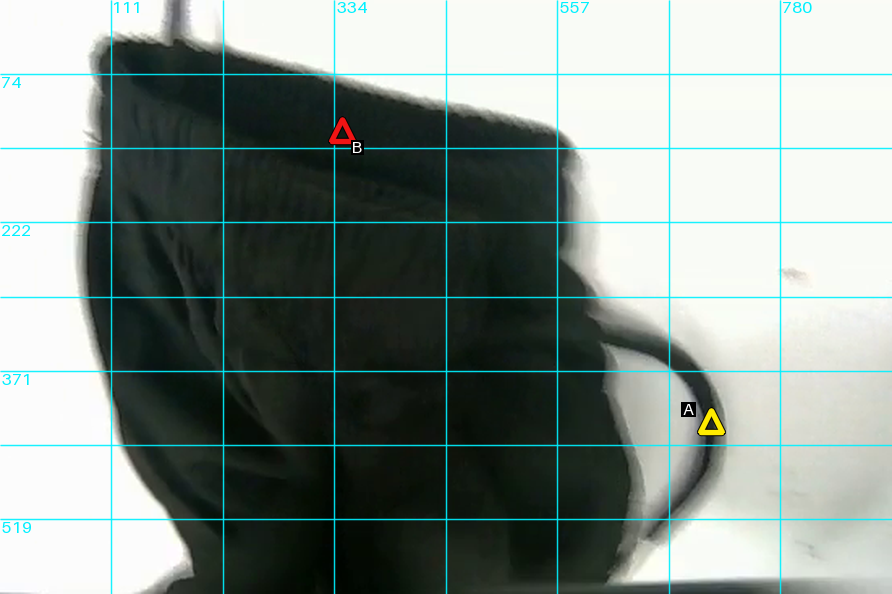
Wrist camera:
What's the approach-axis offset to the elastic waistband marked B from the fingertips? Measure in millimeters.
Around 64 mm to go.
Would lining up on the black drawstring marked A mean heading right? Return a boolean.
True
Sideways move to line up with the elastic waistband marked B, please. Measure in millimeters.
Roughly 3 mm left for the elastic waistband marked B.
